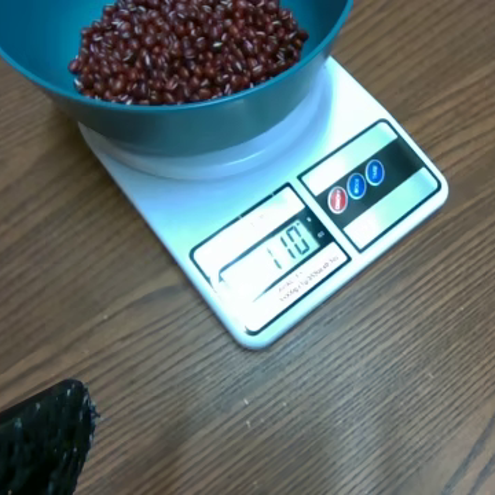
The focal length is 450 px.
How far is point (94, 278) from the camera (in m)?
0.243
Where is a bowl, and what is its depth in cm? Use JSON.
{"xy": [29, 28], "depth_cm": 20.8}
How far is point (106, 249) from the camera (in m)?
0.250
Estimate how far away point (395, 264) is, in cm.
25.8
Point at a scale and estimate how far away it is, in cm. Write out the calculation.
Position in the image: (277, 212)
Opposite edges: (164, 243), (366, 91)
Size in pixels = sqrt((366 - 164)^2 + (243 - 91)^2) = 253 px
True size: about 15.0 cm
Depth = focal length * true size / size in pixels = 450 * 15.0 / 253 = 26.7 cm
